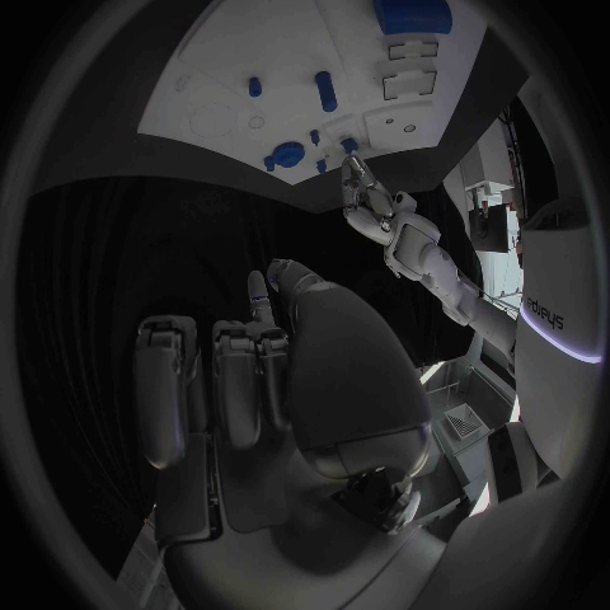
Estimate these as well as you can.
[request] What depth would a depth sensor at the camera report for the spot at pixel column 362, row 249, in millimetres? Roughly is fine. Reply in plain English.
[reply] It's about 1048 mm away.
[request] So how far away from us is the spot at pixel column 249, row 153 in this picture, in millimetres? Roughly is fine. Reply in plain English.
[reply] The depth is 257 mm.
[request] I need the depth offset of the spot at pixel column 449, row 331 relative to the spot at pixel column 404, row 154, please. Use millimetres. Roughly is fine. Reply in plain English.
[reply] Approximately 869 mm.
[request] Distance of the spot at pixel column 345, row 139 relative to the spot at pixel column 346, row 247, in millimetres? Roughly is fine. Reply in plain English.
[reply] ~824 mm
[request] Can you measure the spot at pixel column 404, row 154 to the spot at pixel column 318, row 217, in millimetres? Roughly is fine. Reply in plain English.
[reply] I'd say 737 mm.
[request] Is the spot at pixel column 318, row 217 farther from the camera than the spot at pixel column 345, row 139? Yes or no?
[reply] Yes
